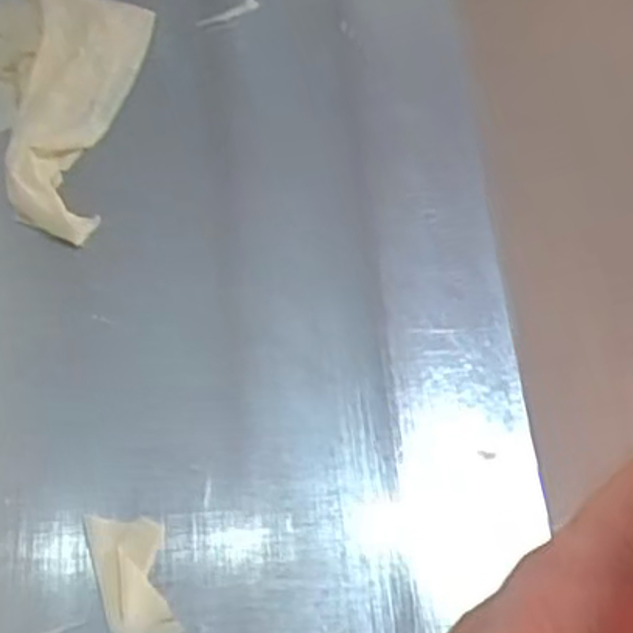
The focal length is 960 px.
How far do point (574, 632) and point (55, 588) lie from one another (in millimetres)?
308

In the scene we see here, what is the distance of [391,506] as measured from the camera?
23.26 inches

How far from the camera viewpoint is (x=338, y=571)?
1.880 feet

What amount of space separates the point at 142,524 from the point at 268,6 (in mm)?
422

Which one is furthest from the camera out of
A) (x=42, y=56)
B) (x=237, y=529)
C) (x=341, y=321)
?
(x=42, y=56)

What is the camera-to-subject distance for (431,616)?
1.867 ft

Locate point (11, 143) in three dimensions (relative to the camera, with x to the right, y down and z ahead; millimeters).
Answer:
(-217, -123, 678)

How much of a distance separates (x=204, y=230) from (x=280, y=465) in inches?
6.98

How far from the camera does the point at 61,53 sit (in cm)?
72.0

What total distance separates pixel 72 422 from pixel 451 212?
0.313 m

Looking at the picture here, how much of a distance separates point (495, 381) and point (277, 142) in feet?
0.768

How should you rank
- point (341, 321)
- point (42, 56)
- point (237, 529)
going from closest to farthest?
point (237, 529) → point (341, 321) → point (42, 56)

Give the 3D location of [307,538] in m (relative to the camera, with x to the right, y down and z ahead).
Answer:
(-0.006, 0.135, 0.580)

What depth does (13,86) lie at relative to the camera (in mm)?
709

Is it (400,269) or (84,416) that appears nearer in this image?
(84,416)

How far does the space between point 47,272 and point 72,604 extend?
225 millimetres

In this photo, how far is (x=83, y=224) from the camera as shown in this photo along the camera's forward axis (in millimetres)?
660

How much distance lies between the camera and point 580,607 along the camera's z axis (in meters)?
0.384

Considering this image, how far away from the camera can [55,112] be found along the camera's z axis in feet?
2.292

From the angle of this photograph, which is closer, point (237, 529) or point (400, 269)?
point (237, 529)

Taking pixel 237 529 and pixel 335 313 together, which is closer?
pixel 237 529

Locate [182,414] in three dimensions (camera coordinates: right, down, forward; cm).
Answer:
(-8.6, 6.3, 61.0)

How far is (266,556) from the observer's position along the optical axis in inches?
22.52
